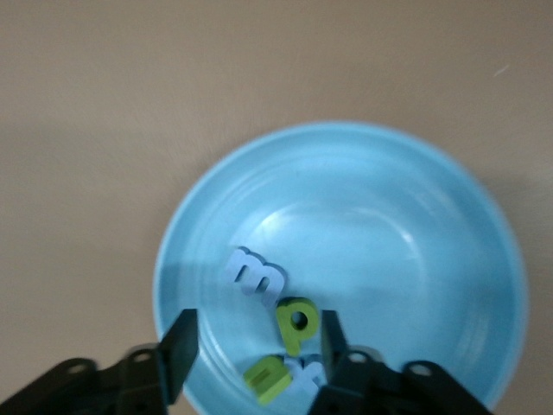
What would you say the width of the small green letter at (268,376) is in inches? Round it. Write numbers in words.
one inch

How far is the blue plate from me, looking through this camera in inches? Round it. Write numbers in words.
eight inches

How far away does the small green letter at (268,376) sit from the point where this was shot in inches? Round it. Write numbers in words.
eight inches

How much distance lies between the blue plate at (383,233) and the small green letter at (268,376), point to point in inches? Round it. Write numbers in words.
four inches

